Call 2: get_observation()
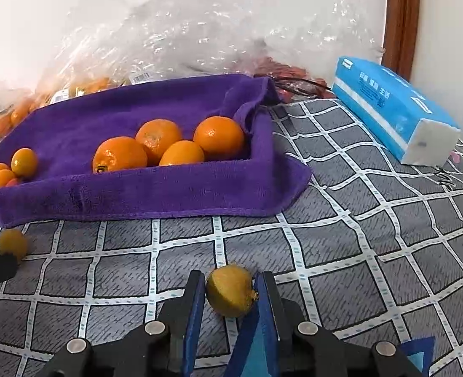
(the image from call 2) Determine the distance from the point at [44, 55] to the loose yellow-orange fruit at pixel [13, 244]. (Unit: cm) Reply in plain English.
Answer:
Approximately 43.9 centimetres.
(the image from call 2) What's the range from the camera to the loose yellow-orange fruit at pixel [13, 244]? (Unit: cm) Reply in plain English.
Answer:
14.0 centimetres from the camera.
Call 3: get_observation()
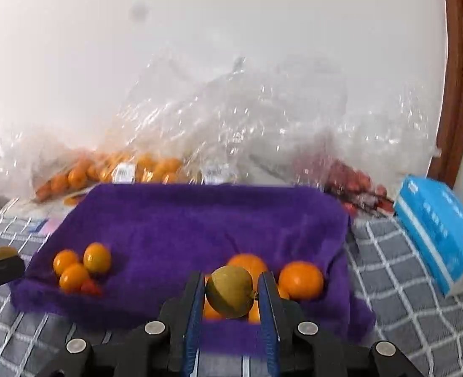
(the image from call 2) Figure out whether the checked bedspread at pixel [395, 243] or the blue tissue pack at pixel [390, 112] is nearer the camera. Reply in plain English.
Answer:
The checked bedspread is closest.
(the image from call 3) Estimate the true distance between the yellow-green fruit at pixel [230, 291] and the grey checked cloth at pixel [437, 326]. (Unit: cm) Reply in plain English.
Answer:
Around 22.1 centimetres, point to point.
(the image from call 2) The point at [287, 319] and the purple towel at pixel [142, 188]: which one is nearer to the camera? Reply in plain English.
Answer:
That would be the point at [287, 319].
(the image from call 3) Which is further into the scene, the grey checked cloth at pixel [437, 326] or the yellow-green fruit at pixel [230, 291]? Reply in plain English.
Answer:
The grey checked cloth is the farther one.
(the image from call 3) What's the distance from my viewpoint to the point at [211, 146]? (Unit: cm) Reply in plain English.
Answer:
That's 37.9 centimetres.
